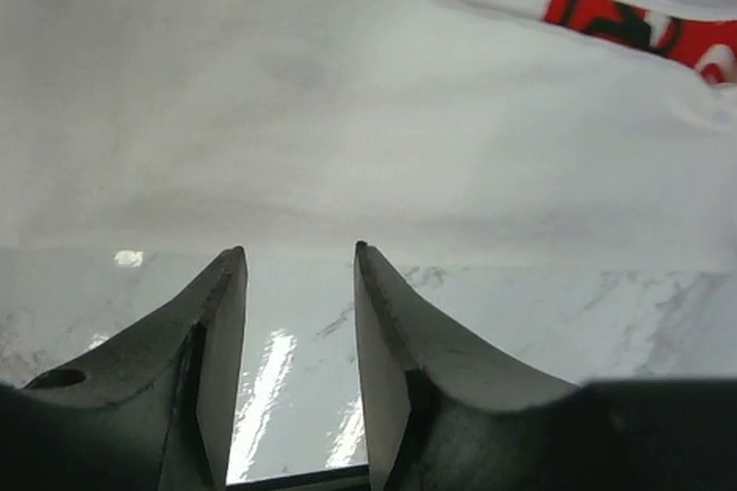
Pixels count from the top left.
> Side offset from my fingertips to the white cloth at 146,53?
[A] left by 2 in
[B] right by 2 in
[A] left by 2 in
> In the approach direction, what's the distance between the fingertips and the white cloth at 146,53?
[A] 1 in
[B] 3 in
[B] 3 in
